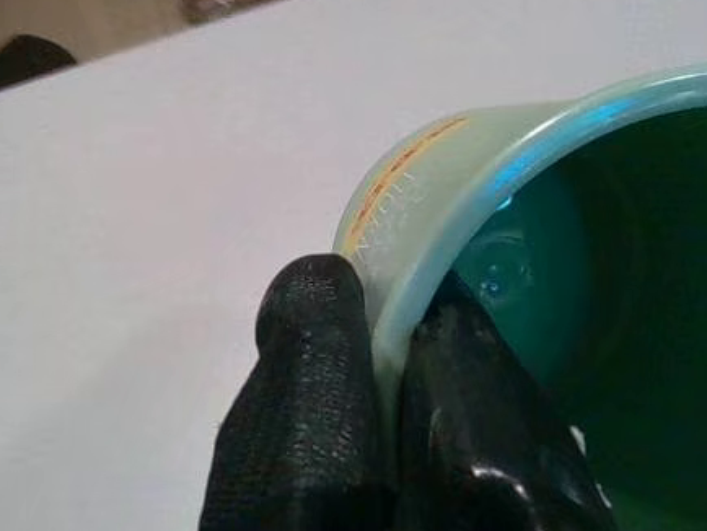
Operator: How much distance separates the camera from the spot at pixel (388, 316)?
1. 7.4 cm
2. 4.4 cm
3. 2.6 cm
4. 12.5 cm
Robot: 1
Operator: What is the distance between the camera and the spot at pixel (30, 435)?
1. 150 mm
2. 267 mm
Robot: 2
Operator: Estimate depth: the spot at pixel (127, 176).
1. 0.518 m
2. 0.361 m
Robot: 2
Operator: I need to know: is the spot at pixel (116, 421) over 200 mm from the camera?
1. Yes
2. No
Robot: 1
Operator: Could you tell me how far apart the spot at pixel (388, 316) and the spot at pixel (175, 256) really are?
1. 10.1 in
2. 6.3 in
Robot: 1
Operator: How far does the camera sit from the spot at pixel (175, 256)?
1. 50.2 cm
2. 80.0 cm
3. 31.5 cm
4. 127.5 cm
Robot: 3
